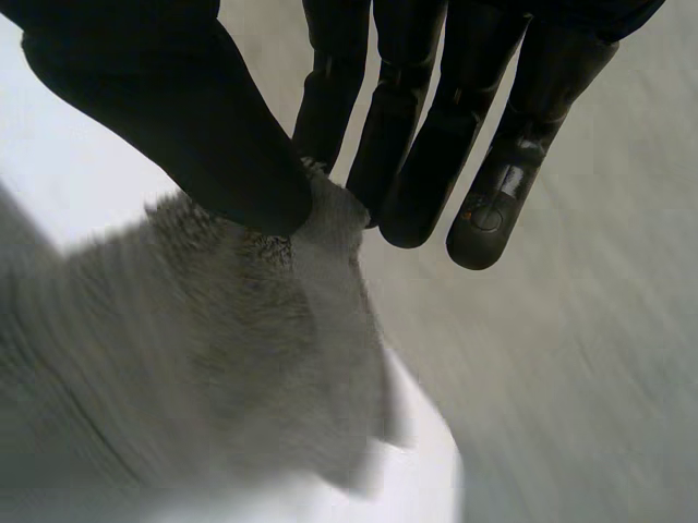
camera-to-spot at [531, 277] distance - 0.56 meters
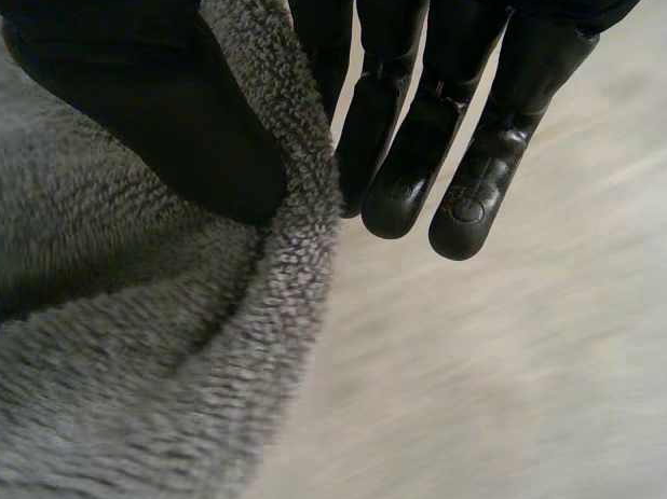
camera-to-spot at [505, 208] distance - 0.63 meters
